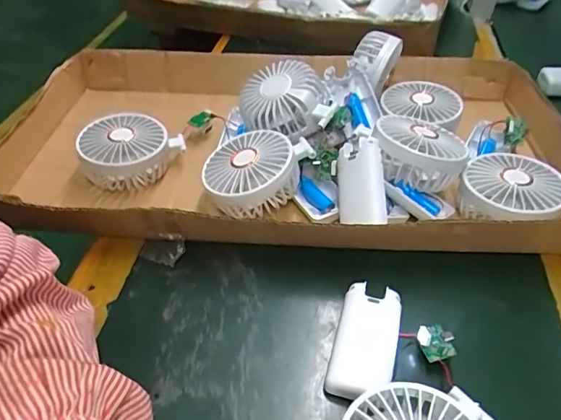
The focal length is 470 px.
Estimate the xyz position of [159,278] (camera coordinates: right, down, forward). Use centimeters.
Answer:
(-10.2, 5.8, 39.5)

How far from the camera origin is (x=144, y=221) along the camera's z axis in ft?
1.307

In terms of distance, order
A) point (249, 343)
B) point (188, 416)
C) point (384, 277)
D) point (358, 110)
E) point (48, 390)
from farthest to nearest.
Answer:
point (358, 110)
point (384, 277)
point (249, 343)
point (188, 416)
point (48, 390)

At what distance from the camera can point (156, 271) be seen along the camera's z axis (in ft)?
1.319

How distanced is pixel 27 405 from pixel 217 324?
0.153 metres

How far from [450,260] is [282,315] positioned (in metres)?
0.162

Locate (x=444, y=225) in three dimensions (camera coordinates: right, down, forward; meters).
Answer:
(0.131, 0.012, 0.378)

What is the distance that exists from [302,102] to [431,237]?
0.172 meters

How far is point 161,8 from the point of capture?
789 mm

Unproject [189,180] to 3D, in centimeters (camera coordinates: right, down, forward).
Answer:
(-10.3, -3.3, 53.0)

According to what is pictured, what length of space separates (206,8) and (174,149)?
1.216 feet

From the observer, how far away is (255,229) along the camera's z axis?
1.271ft

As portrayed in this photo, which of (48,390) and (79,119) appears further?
(79,119)

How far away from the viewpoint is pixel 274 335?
360 millimetres

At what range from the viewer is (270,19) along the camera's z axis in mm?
751

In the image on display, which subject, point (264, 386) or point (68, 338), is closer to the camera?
point (68, 338)

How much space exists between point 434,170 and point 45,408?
339mm

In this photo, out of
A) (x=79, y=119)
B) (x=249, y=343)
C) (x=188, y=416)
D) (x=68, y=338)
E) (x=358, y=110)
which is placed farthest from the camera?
(x=79, y=119)

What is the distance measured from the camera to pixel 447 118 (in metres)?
0.506

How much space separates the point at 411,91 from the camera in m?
0.535

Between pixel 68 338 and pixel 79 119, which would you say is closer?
pixel 68 338

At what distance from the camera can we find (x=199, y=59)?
61.4 centimetres

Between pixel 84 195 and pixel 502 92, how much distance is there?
0.527 m
